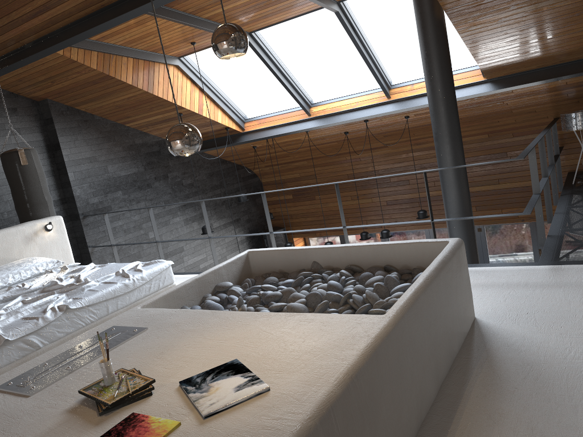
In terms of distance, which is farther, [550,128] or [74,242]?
[74,242]

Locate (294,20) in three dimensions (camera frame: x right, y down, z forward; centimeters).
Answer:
(3, -251, 644)

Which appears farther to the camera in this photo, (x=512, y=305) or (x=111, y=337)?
(x=512, y=305)

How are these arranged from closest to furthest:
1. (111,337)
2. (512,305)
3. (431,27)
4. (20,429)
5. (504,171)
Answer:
(20,429) → (111,337) → (512,305) → (431,27) → (504,171)

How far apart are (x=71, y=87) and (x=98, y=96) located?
38 cm

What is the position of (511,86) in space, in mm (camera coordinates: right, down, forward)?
(2709, -1610, 6216)

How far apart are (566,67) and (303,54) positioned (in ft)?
10.7

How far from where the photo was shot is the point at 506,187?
8660 mm

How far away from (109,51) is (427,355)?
5.52 metres

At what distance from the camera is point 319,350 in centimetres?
212

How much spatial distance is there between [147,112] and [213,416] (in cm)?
656

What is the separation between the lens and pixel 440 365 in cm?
277

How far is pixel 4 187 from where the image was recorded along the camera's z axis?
21.9 ft

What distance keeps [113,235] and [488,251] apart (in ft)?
22.0

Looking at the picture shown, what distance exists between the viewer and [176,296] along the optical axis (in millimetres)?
3594

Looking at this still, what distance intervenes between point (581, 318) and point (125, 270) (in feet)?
11.2

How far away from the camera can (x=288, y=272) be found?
4.16m

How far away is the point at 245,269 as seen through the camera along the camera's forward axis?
428cm

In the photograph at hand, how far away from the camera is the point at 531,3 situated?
15.5ft

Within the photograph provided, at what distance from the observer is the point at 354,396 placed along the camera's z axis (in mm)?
1881

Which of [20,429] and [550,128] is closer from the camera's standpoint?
[20,429]

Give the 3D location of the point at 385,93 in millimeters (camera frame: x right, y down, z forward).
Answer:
(1307, -1738, 7047)

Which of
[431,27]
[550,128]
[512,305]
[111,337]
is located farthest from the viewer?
[550,128]
